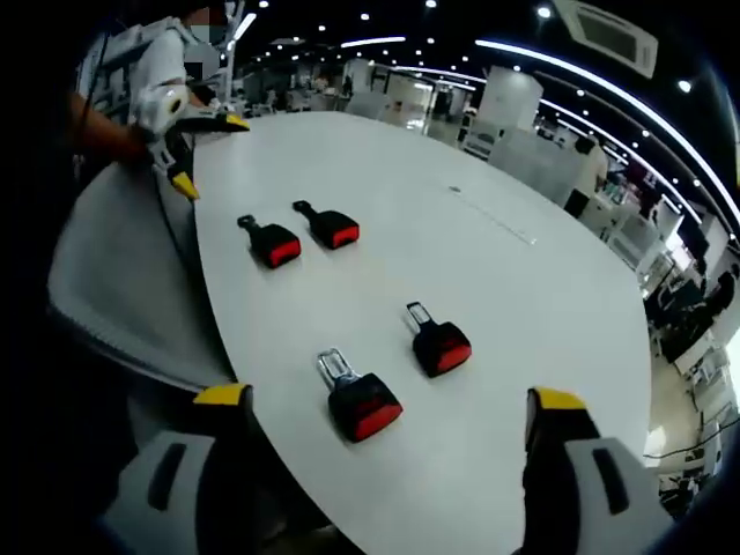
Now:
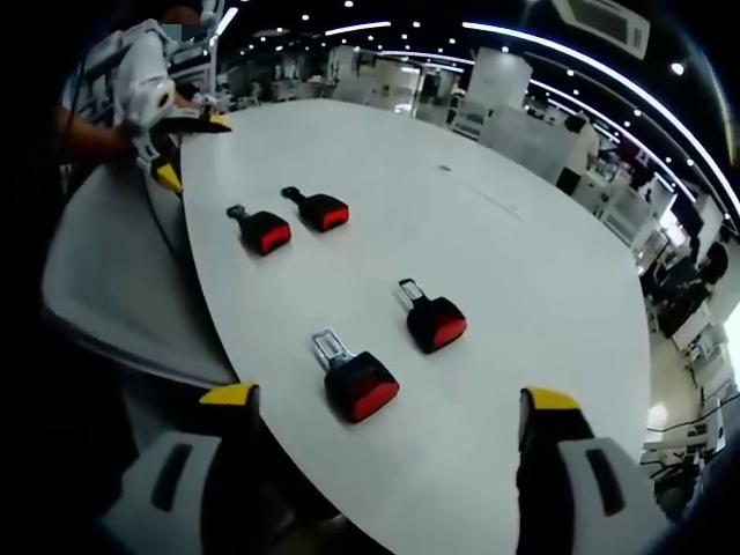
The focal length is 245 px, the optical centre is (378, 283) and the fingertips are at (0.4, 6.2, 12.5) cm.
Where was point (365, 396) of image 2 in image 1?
[369, 416]
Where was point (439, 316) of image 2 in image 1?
[445, 341]
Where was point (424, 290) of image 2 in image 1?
[431, 314]
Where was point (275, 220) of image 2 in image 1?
[286, 234]
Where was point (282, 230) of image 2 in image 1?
[292, 245]
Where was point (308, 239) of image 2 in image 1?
[317, 256]
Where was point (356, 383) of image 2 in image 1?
[360, 403]
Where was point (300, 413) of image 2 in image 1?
[302, 428]
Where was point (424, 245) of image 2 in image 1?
[432, 268]
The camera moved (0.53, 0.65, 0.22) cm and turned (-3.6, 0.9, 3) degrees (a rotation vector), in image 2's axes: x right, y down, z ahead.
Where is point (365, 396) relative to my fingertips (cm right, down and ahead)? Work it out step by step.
Same point in image 1: (369, 416)
Lens distortion: too large to triangulate
Estimated depth ≈ 17.4 cm
Right of the camera ≈ -1.0 cm
Down from the camera ≈ 8.7 cm
From the fingertips = (right, down, depth) − fingertips = (-1.0, 8.7, 17.4) − (0.4, 6.2, 12.5) = (-1.4, 2.5, 4.9) cm
Would closing now pinch that exact spot? no
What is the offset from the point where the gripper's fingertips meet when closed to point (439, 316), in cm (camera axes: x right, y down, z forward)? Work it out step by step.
Same point in image 1: (445, 341)
Lens distortion: small
Without the rotation = (445, 341) rotated by (3.6, -0.9, -3) degrees = (443, 321)
Shift in y = 321 − 316 = 5 px, too small to triangulate
Estimated depth ≈ 23.1 cm
Right of the camera ≈ 6.0 cm
Down from the camera ≈ 3.2 cm
From the fingertips = (right, down, depth) − fingertips = (6.0, 3.2, 23.1) − (0.4, 6.2, 12.5) = (5.6, -3.0, 10.6) cm
Would closing now pinch that exact spot? no
